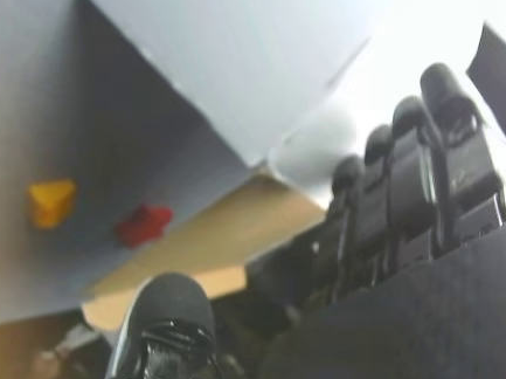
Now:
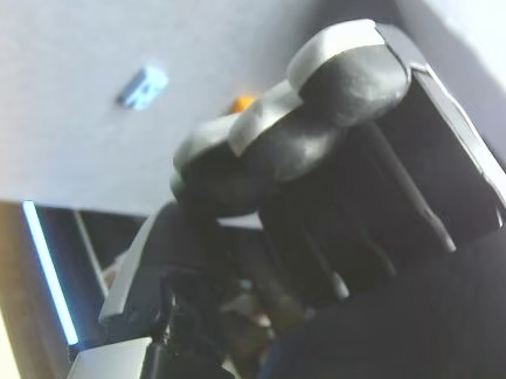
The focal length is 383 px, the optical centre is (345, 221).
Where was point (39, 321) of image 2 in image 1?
out of view
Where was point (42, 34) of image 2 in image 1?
out of view
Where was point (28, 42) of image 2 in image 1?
out of view
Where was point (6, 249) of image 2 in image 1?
out of view
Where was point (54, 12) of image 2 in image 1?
out of view
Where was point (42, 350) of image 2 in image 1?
out of view
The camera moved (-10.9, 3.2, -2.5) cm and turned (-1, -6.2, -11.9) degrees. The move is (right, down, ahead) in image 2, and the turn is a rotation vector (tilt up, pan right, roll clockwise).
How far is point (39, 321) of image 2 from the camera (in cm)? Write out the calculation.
Same point in image 1: out of view, so can't triangulate
Depth by eye ~ 48.3 cm
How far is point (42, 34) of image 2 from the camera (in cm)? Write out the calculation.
Same point in image 1: out of view, so can't triangulate
Depth by eye ~ 22.0 cm
